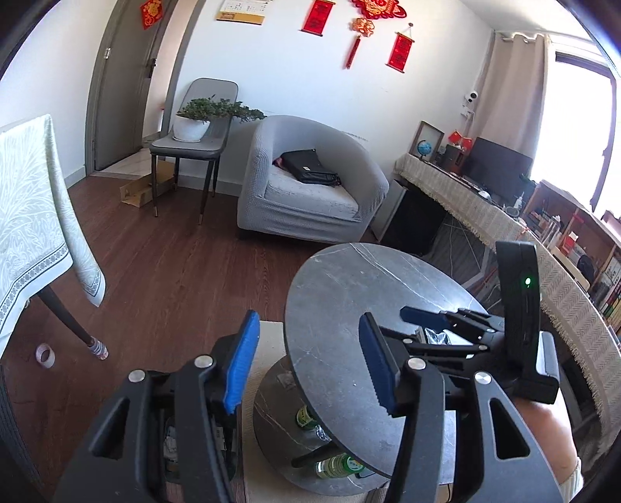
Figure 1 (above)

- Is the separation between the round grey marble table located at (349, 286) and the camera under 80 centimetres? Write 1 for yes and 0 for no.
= 1
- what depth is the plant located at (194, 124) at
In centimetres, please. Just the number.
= 102.3
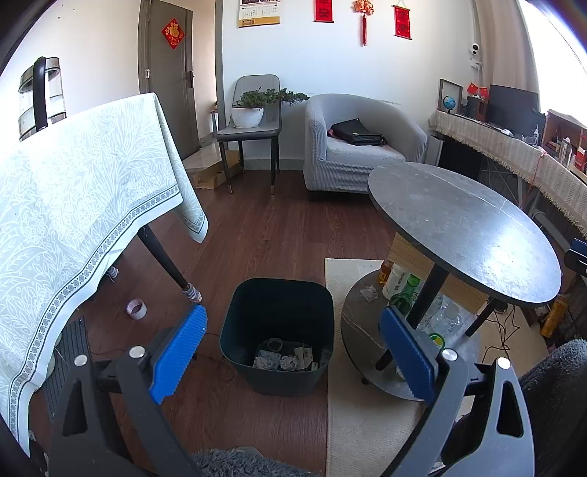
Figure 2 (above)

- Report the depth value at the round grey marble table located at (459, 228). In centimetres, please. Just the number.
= 27.8
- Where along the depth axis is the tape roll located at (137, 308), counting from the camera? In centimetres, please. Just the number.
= 73.2
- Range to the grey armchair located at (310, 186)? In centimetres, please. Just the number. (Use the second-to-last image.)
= 118.8
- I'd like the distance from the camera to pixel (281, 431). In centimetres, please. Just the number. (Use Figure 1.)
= 46.5
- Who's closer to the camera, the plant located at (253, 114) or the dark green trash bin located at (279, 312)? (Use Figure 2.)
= dark green trash bin
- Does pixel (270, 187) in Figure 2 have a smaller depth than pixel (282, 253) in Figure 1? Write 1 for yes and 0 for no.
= 0
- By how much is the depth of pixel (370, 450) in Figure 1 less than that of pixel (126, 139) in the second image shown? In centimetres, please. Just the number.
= 15.2
